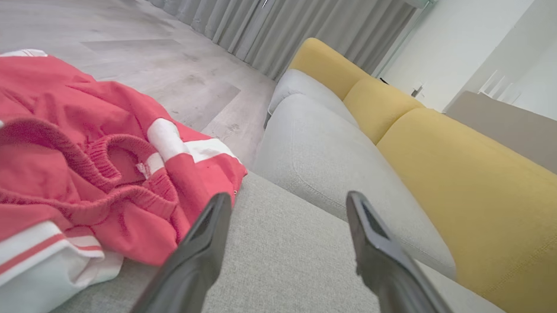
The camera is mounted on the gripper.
more distant of the spot at pixel (16, 299) / the spot at pixel (112, 47) - the spot at pixel (112, 47)
camera depth of the spot at pixel (535, 1) - 1.58m
depth at the spot at pixel (509, 296) - 0.68m
